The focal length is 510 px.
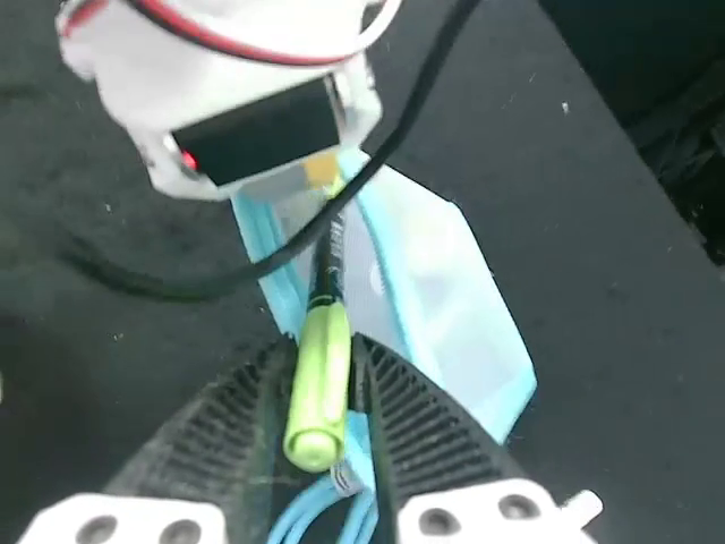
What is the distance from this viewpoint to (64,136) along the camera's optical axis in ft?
0.929

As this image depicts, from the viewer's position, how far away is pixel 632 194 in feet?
1.383

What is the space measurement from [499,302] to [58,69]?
0.301 metres

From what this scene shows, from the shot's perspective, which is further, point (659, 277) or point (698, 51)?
point (698, 51)

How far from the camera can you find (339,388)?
0.373ft

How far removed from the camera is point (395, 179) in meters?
0.344

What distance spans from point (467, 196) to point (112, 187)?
0.227m

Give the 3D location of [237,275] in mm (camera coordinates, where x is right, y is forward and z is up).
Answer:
(-66, 285, -5)

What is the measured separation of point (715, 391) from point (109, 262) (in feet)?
1.371

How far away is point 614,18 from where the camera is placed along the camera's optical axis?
638 mm

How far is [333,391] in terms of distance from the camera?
4.41 inches

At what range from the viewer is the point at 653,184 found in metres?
0.435

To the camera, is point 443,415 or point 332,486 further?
point 332,486

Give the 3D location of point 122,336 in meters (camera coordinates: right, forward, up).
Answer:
(-0.117, 0.258, -0.034)

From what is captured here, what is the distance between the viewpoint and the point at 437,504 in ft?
0.251

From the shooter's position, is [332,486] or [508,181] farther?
[508,181]

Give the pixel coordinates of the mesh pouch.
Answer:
[444, 283]

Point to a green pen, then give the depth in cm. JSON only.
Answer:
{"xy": [317, 391], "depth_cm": 11.1}

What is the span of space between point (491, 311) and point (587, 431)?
97 mm
